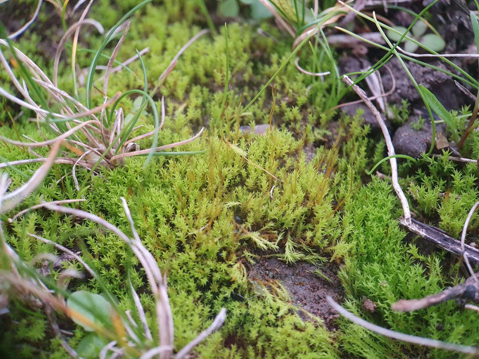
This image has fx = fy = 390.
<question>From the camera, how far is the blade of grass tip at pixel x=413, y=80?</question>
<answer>About 8.6 cm</answer>
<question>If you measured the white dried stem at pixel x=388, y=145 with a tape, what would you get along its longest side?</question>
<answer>About 3.9 cm</answer>
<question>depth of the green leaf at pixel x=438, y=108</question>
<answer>About 9.1 cm</answer>
